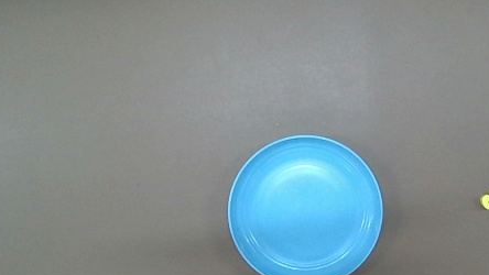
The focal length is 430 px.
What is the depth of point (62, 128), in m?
0.561
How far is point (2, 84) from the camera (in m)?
0.556
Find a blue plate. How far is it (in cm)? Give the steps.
Location: (306, 208)
Opposite edges: (251, 157), (359, 265)
Size in pixels = sqrt((359 - 251)^2 + (265 - 157)^2) = 153 px
Physical size: about 19.7 cm
Distance = focal length * physical size / size in pixels = 430 * 19.7 / 153 = 55.4 cm
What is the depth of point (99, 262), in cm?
57.5
